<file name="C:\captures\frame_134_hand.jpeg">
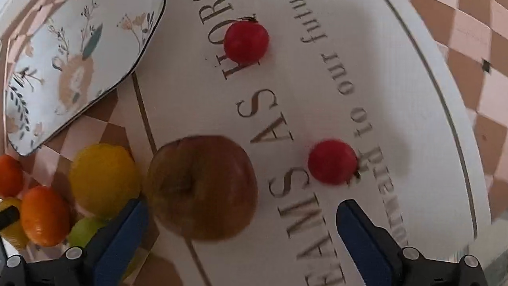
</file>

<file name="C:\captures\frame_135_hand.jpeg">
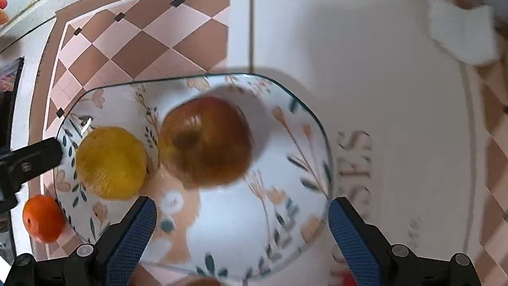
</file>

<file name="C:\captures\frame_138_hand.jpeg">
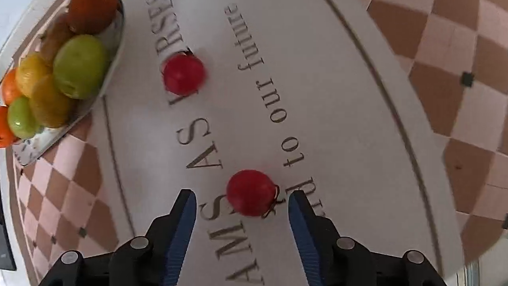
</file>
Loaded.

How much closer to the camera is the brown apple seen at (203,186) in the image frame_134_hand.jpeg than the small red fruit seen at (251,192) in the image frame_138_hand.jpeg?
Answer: 0.8 inches
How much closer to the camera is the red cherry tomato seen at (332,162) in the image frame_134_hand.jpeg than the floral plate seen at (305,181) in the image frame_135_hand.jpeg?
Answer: 1.5 inches
